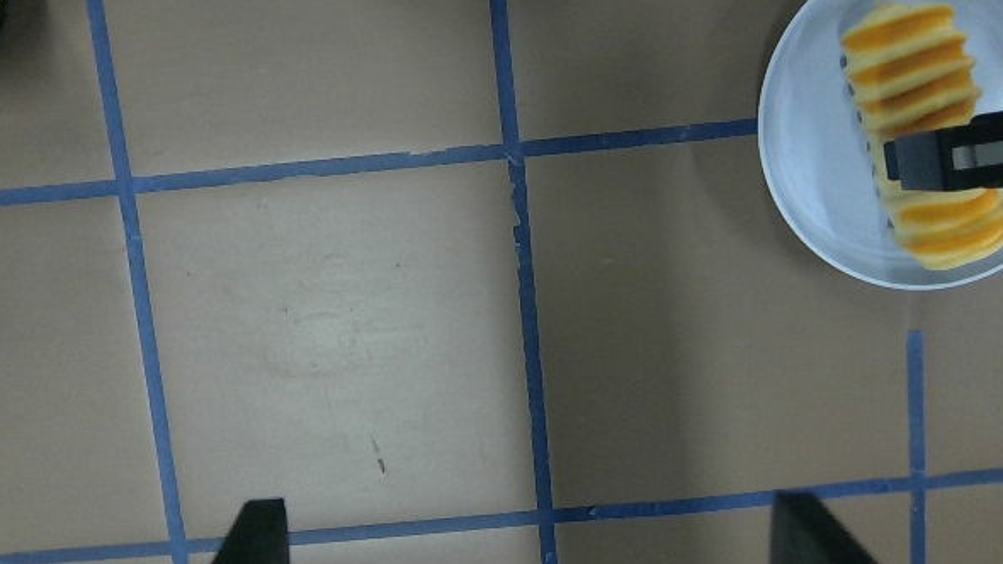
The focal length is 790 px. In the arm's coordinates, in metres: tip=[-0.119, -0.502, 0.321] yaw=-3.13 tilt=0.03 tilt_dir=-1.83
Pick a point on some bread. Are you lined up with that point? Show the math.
Bread: at (906, 60)
Going straight down, the gripper lands at: (484, 274)
Gap right in the image ≈ 0.232 m
Gap up in the image ≈ 0.121 m
Image right, in the arm's axes = (cos(yaw), sin(yaw)) = (cos(-3.13), sin(-3.13)) = (-1.000, -0.012)
Image up, in the arm's axes = (-sin(yaw), cos(yaw)) = (0.012, -1.000)
Move = gap right × image right + gap up × image up = 0.232 × (-1.000, -0.012) + 0.121 × (0.012, -1.000) = (-0.231, -0.124) m
Goal = tip + move = (-0.119, -0.502) + (-0.231, -0.124) = (-0.350, -0.626) m
Length of the move = √((-0.231)² + (-0.124)²) = 0.262 m
Lined up (within 0.02 m)? 0.262 ≥ 0.02, so no
